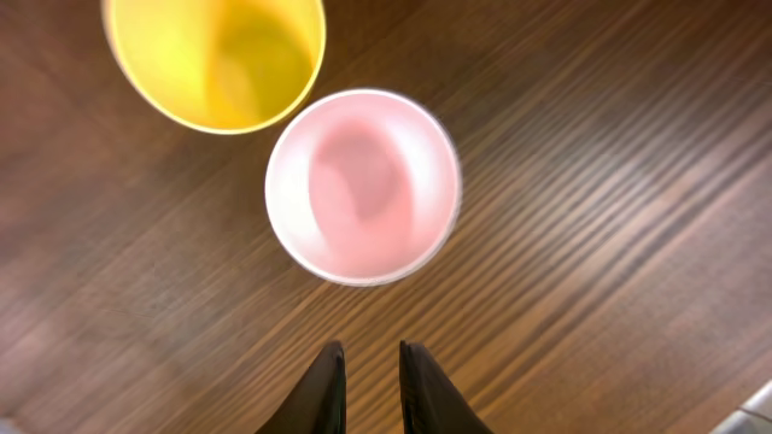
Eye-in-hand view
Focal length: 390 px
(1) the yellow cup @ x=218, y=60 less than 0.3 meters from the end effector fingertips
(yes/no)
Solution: Yes.
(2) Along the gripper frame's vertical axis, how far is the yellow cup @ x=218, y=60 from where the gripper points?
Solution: The up/down offset of the yellow cup @ x=218, y=60 from the tool axis, in the end effector's frame, is 0.06 meters up.
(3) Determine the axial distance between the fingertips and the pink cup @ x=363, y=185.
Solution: For the fingertips to be even with the pink cup @ x=363, y=185, the arm must advance 0.15 meters.
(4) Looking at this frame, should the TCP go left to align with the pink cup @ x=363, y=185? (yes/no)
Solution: Yes.
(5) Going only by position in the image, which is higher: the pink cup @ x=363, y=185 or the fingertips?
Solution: The pink cup @ x=363, y=185 is higher in the image.
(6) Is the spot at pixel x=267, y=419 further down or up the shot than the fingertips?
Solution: In the shot, the spot at pixel x=267, y=419 appears further down.
